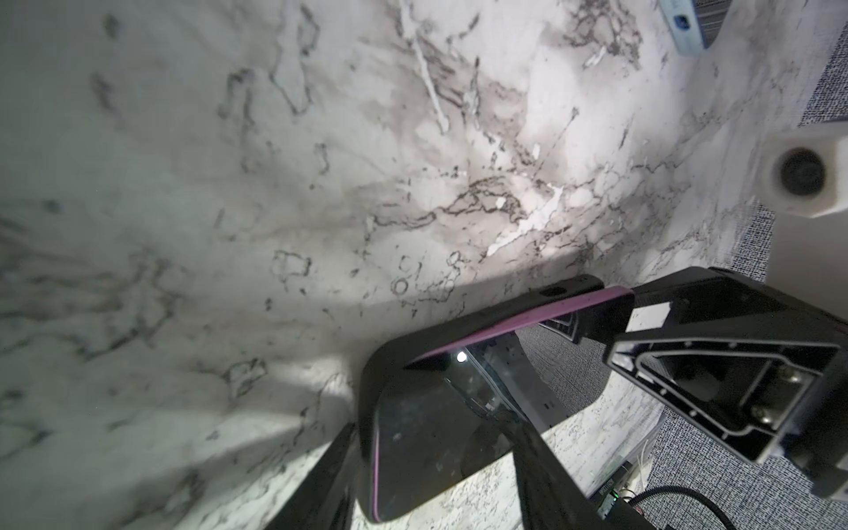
Along the line the hand is pointing, how far ahead of the fingertips does the marble at [289, 181] lie? Reply in plain English.
About 0.7 cm along the axis.
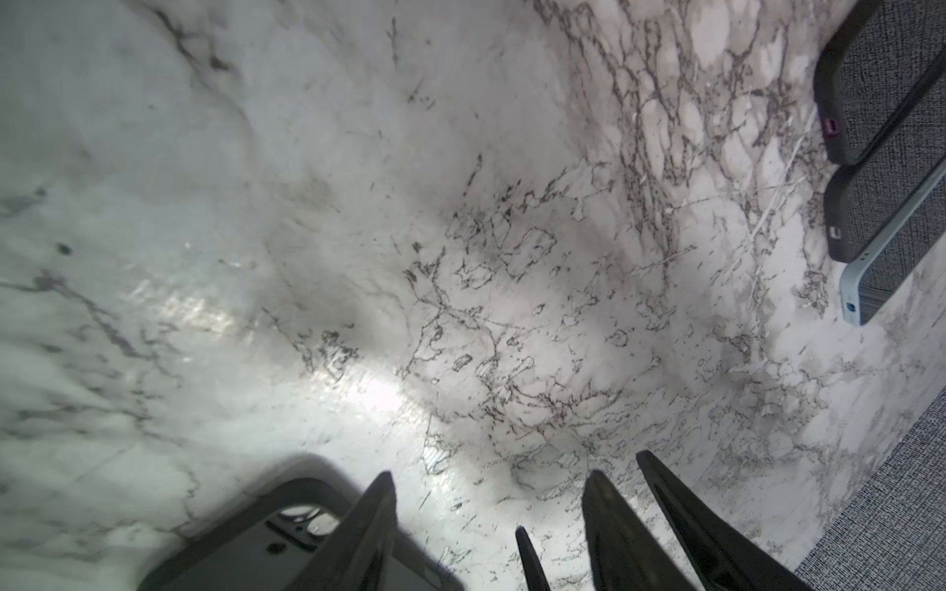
Along the line the hand is pointing, how far ahead of the fingertips does the black phone case at [862, 52] lie? Reply in plain English.
About 13.6 cm along the axis.
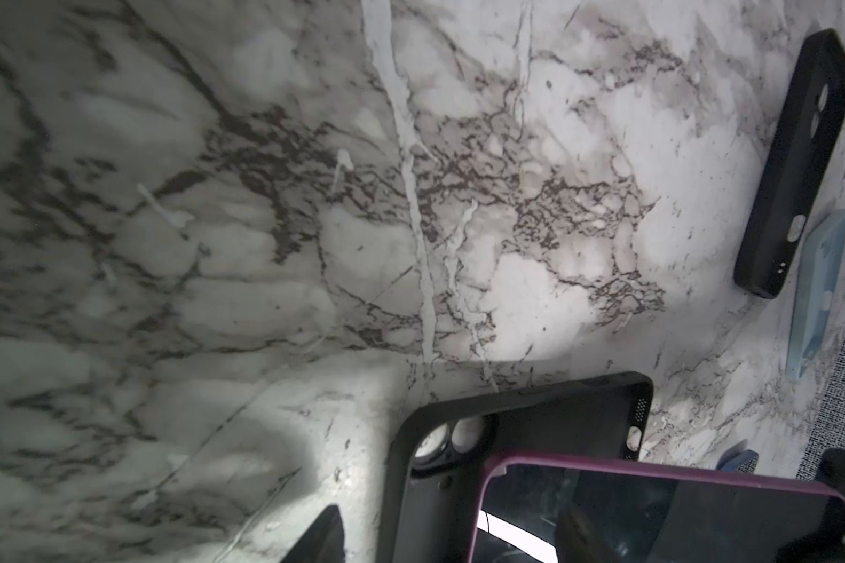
Along the line the hand is pointing, how far ahead of the fingertips does the light blue case at [825, 242] lie? Reply in plain English.
About 23.7 cm along the axis.
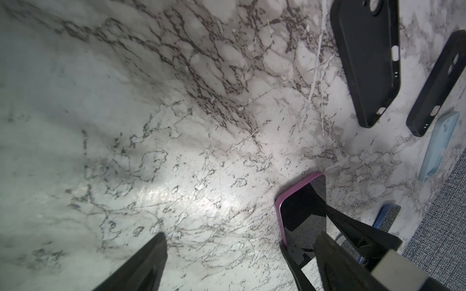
Along the line the hand is pointing, how far ahead of the fingertips does the black phone case at [366, 32] lie? Reply in plain English.
About 13.7 cm along the axis.
